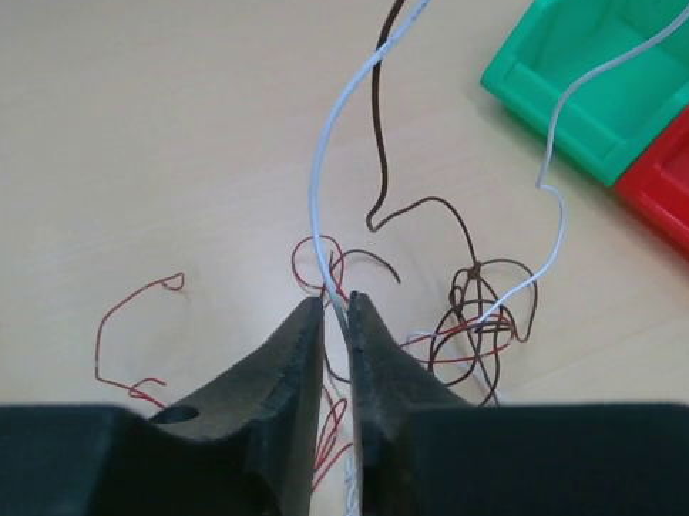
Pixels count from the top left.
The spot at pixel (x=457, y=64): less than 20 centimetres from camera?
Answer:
No
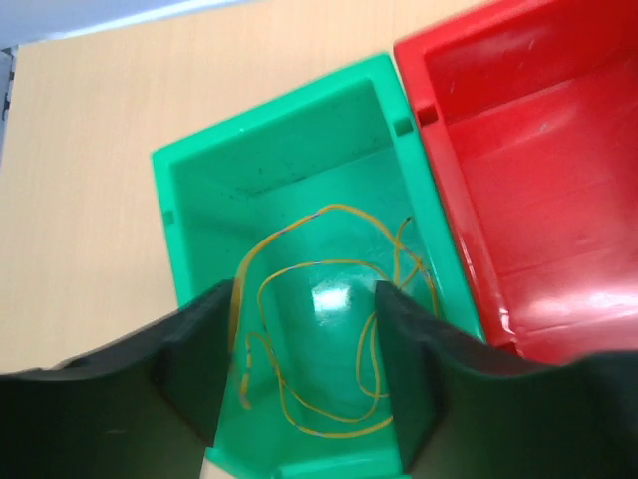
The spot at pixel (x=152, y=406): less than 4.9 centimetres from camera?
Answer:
No
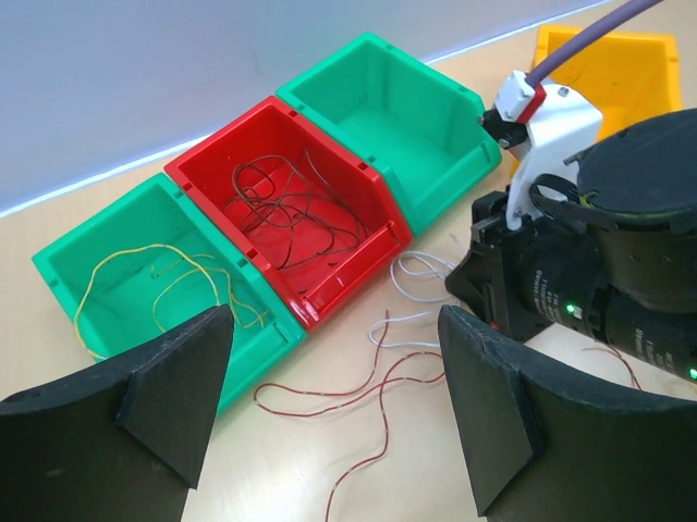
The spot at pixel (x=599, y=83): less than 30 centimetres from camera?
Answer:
No
